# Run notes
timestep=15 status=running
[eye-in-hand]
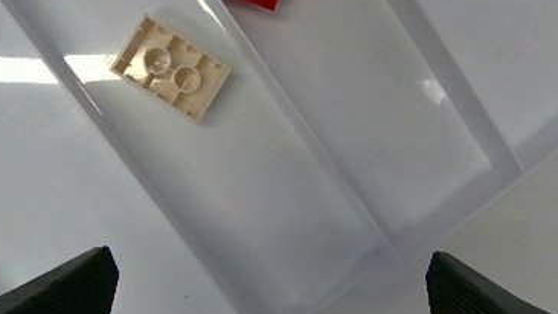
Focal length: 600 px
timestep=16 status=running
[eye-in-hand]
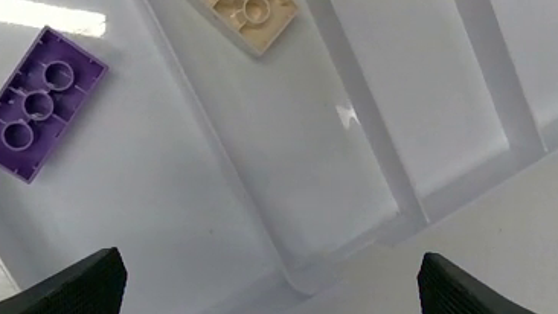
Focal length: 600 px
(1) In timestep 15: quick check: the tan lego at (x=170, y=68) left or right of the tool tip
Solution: left
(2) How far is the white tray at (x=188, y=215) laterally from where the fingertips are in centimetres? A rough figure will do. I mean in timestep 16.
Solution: left 5
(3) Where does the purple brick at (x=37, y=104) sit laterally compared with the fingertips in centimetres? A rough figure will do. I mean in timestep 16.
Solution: left 11
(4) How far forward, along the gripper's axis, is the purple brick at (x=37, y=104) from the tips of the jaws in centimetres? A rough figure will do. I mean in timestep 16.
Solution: 12
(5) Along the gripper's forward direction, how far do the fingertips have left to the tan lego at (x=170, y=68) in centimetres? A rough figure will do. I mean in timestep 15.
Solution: 14
